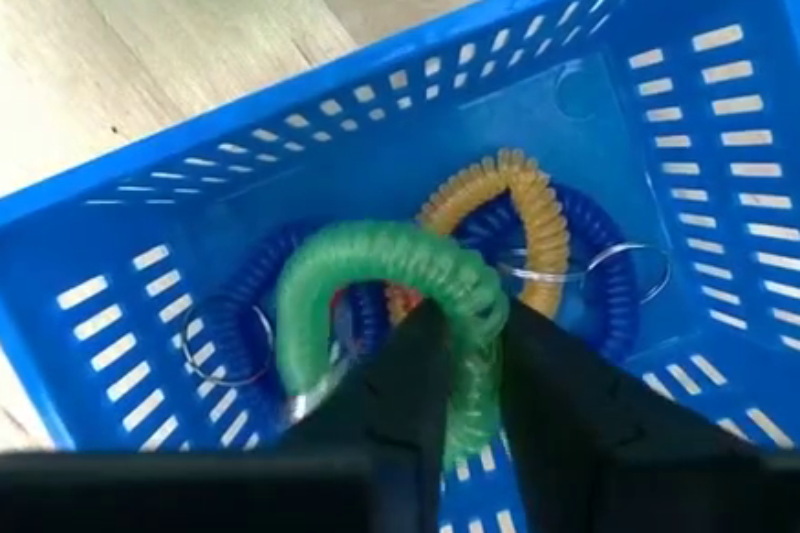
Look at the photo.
the blue basket near (753, 136) alignment move from the gripper's centerline = 6 centimetres right, 3 centimetres up
